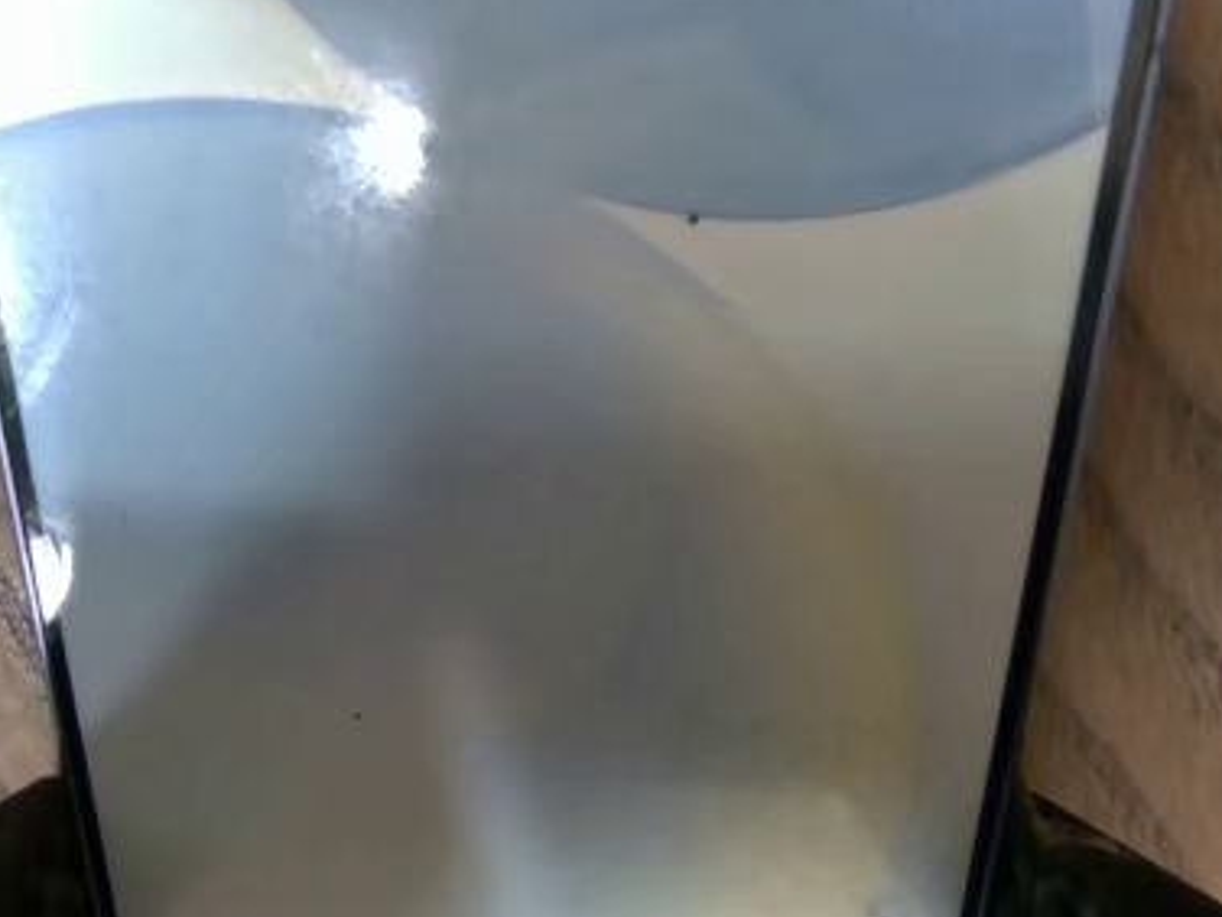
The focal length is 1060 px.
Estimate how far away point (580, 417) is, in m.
0.072
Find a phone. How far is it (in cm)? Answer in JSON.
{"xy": [547, 206], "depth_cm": 6.7}
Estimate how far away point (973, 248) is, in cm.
6.8
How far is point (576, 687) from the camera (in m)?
0.081
